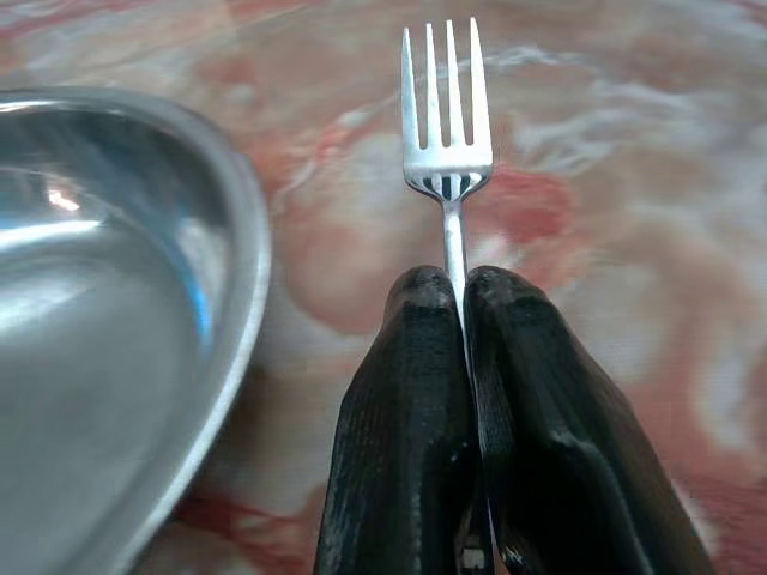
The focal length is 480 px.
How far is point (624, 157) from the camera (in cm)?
18.8
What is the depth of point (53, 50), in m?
0.299
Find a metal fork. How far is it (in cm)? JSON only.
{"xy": [446, 173], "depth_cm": 12.4}
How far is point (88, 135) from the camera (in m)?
0.145
